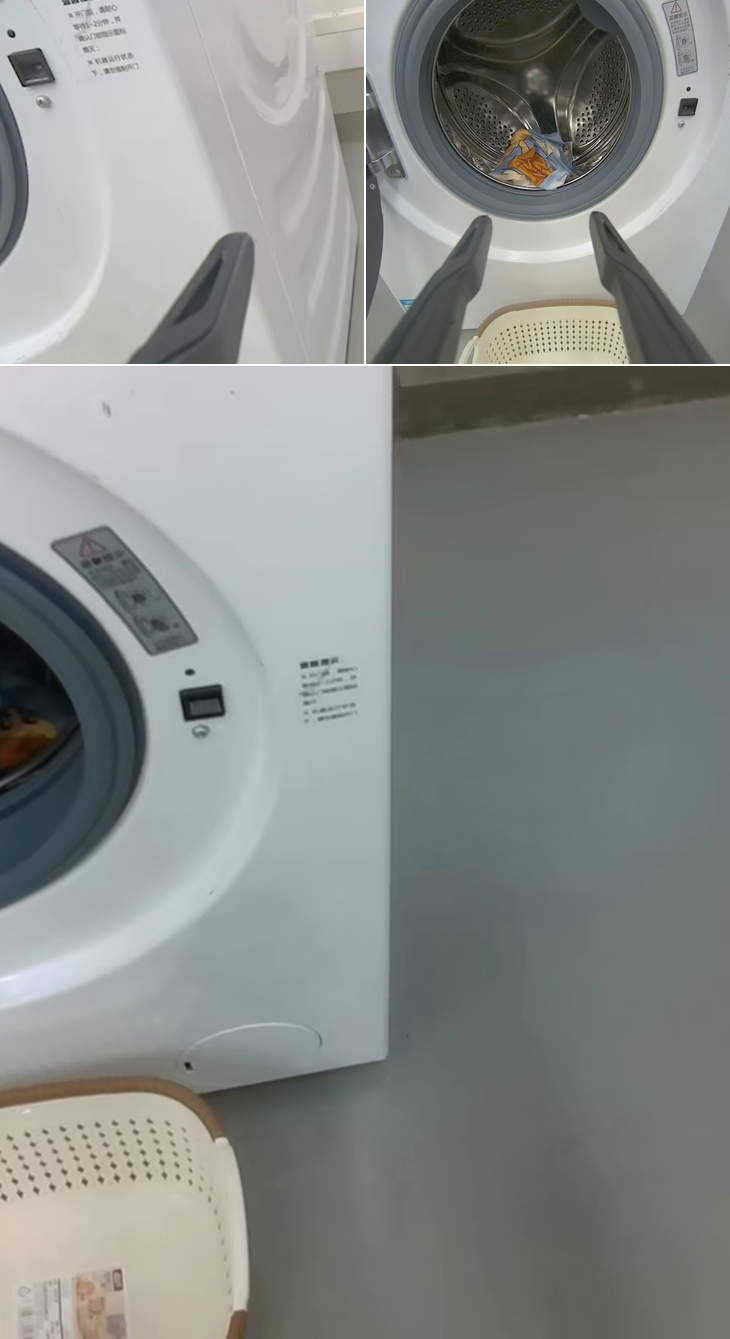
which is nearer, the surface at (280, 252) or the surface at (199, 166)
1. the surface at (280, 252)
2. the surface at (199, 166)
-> 2.
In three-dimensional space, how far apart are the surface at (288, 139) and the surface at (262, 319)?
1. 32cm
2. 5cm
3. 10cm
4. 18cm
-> 4.
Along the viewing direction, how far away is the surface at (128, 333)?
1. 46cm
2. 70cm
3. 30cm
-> 1.
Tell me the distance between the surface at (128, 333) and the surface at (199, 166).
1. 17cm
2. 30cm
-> 1.
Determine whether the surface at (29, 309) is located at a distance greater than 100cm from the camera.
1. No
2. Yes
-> 1.
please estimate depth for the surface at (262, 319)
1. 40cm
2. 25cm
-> 1.
